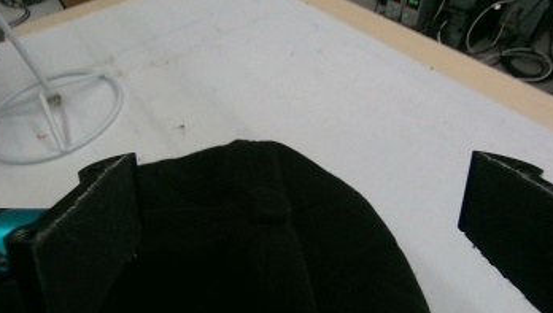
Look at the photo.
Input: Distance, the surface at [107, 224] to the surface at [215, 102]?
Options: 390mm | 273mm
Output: 273mm
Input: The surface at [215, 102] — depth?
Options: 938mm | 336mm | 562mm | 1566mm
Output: 336mm
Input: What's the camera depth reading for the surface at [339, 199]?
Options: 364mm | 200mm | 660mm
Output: 200mm
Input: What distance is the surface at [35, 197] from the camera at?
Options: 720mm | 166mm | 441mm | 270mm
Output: 270mm
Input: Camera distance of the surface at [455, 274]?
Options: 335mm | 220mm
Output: 220mm
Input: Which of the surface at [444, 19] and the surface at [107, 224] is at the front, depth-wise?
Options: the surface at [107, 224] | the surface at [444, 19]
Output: the surface at [107, 224]
